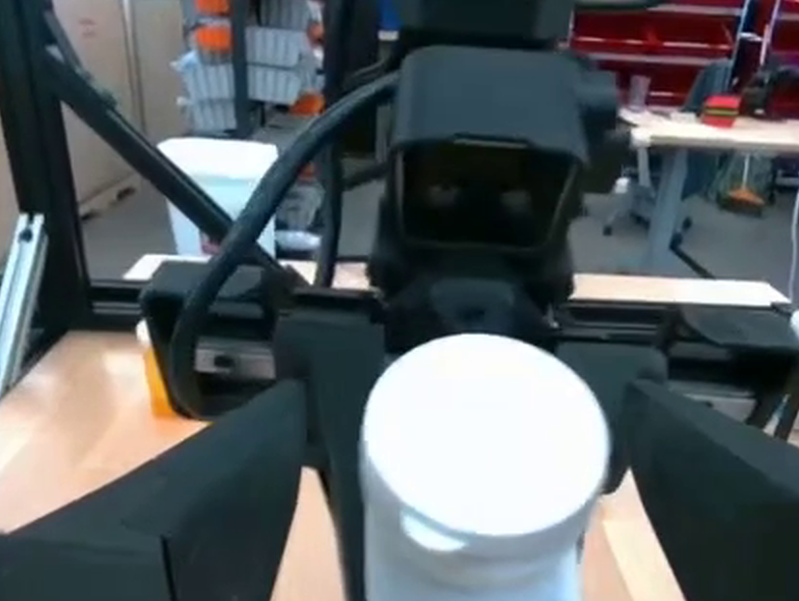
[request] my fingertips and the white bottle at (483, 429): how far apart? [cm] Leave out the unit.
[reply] 1.8
